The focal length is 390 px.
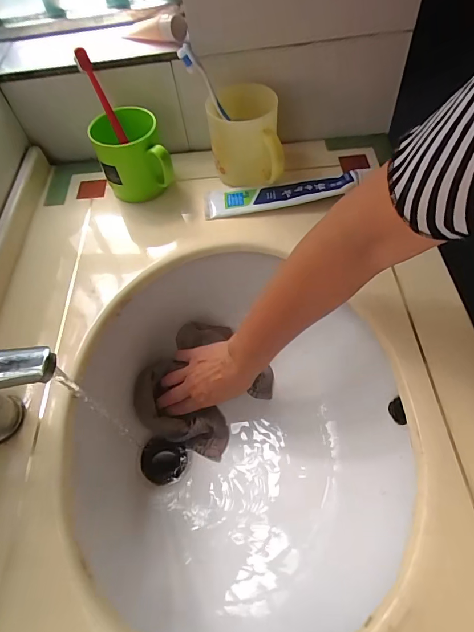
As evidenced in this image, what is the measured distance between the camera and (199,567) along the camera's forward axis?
17.02 inches

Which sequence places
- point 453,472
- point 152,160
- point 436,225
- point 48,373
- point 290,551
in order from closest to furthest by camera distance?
1. point 436,225
2. point 48,373
3. point 453,472
4. point 290,551
5. point 152,160

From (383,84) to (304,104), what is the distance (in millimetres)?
110

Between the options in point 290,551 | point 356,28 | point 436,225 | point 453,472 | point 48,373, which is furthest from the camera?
point 356,28

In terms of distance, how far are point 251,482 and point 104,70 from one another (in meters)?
0.55

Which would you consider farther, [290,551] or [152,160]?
[152,160]

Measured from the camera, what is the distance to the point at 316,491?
45.7 cm

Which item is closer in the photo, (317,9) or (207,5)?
(207,5)

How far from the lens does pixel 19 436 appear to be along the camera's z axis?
37.6 centimetres

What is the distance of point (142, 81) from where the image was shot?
1.619 feet

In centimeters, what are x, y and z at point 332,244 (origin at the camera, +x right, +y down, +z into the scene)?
(7.8, -5.8, 31.7)

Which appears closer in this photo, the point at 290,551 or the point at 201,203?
the point at 290,551

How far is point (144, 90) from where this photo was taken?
19.54 inches

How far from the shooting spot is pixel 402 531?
0.39 m

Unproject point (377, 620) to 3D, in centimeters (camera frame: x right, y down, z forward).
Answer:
(10.0, 21.8, 28.6)

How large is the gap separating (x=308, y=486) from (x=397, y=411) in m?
0.14

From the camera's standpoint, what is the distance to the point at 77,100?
0.51m

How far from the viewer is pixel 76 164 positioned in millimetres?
576

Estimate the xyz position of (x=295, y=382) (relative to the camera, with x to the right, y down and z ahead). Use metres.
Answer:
(0.078, 0.088, 0.521)

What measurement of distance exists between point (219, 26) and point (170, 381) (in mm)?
525

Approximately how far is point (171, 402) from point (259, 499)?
162 mm

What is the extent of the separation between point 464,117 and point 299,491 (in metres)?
0.41

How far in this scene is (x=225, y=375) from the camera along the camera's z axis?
475 millimetres
